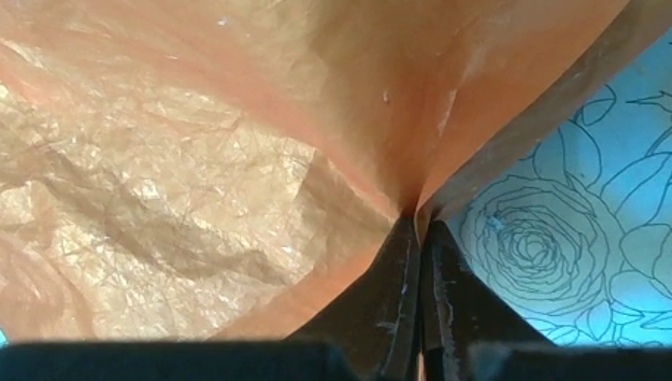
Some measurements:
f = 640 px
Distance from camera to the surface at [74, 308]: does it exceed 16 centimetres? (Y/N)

Y

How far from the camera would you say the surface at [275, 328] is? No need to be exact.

Approximately 20 centimetres.

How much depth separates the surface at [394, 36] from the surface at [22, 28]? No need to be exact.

The surface at [22, 28] is 7 centimetres farther back.

